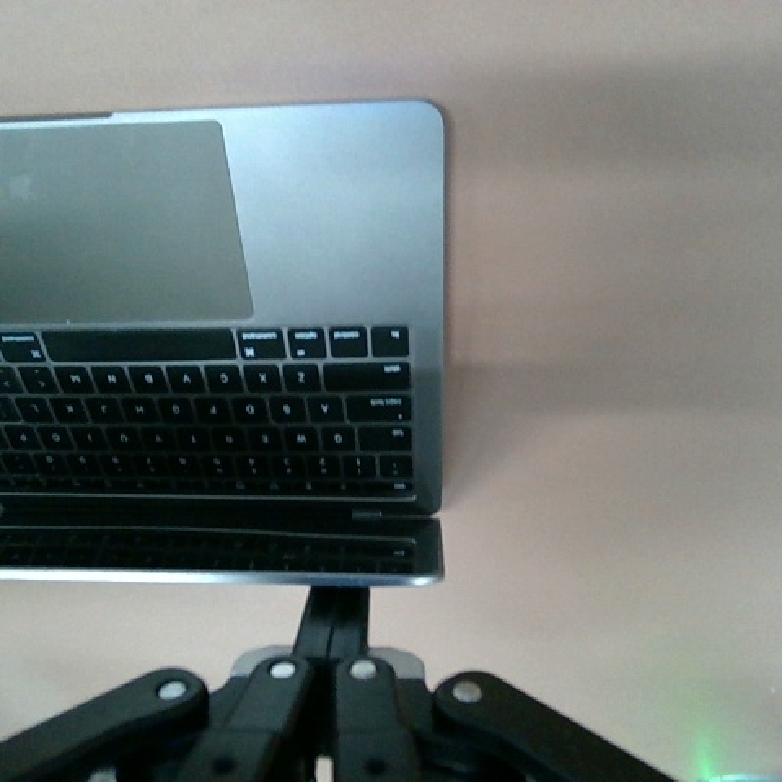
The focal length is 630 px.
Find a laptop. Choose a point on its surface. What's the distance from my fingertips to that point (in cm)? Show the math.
Where the fingertips would meet: pixel (342, 623), depth ≈ 16.4 cm
Laptop: pixel (149, 329), depth ≈ 29.2 cm
Ahead = object depth − fingertip depth = 29.2 − 16.4 = 12.8 cm
Right of the fingertips ≈ -9.8 cm
Down from the fingertips ≈ -8.9 cm
Total distance = √(ahead² + right² + down²) = √(12.8² + (-9.8)² + (-8.9)²) = 18.4 cm
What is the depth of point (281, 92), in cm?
24.0
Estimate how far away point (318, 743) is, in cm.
12.5
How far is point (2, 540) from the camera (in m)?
0.29
